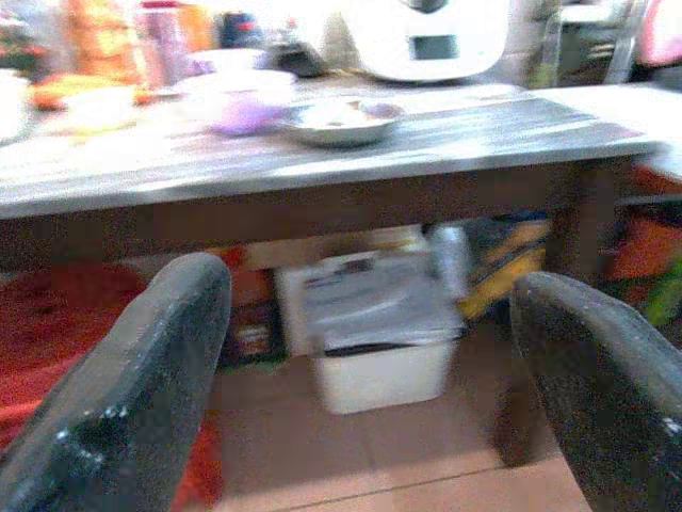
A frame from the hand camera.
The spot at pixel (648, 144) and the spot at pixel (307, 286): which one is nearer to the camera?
The spot at pixel (648, 144)
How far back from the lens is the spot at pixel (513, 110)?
0.651 m
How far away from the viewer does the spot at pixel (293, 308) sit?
1.099 m
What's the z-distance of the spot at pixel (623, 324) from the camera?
0.071 m
